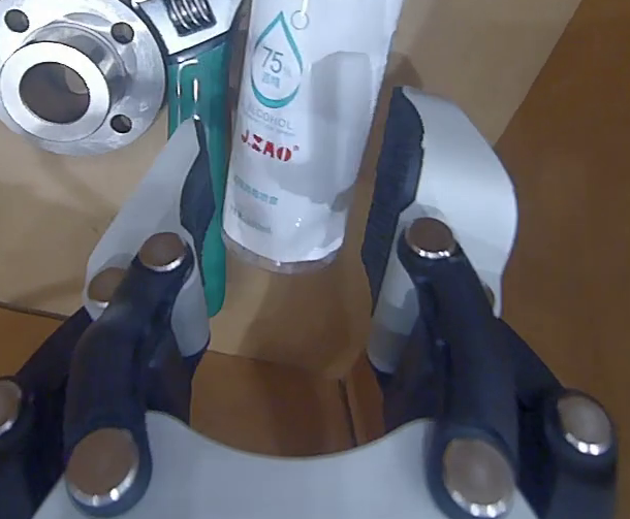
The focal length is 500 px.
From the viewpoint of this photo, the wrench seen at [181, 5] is 131 millimeters away.
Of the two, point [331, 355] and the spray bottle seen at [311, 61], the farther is point [331, 355].
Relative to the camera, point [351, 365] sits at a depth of 249 millimeters.
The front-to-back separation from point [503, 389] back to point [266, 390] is 158 millimeters.
